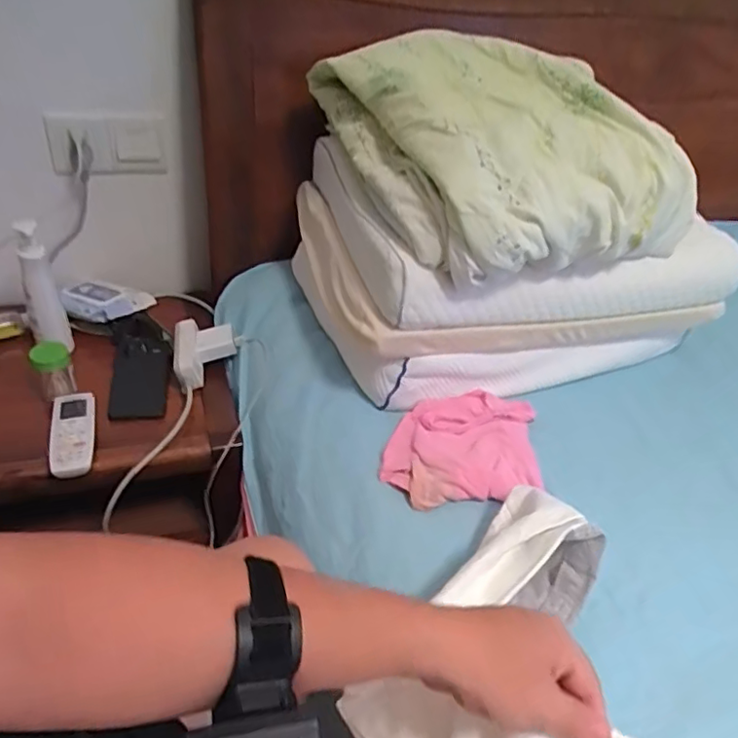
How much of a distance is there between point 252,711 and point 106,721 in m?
0.072

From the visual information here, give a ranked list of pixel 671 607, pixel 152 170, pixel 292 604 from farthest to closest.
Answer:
1. pixel 152 170
2. pixel 671 607
3. pixel 292 604

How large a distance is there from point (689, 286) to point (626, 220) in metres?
0.229

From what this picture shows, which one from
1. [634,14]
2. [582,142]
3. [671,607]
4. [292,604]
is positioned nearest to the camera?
[292,604]

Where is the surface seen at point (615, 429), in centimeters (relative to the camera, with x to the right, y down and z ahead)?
(34.7, 8.6, 83.5)

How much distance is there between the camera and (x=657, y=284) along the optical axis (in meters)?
0.860

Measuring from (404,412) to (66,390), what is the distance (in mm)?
477

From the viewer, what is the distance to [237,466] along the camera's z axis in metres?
0.842

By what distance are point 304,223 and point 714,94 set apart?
93.2cm

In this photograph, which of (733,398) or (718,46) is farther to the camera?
(718,46)

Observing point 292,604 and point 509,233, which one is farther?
point 509,233

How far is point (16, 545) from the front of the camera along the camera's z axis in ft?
0.972

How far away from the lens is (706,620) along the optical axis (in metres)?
0.615

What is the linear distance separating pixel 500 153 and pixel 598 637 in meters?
0.517

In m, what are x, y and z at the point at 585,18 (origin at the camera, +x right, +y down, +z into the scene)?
(0.382, -0.617, 1.047)

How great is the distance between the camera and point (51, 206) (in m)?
0.951

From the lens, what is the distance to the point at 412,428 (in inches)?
30.09

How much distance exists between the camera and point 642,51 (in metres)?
1.115

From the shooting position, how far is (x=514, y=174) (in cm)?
66.7

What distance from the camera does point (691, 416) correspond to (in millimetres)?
843

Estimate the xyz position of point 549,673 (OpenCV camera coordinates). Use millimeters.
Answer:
(110, 185, 362)

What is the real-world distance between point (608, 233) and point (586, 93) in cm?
21.3

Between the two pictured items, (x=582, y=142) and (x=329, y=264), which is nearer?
(x=582, y=142)
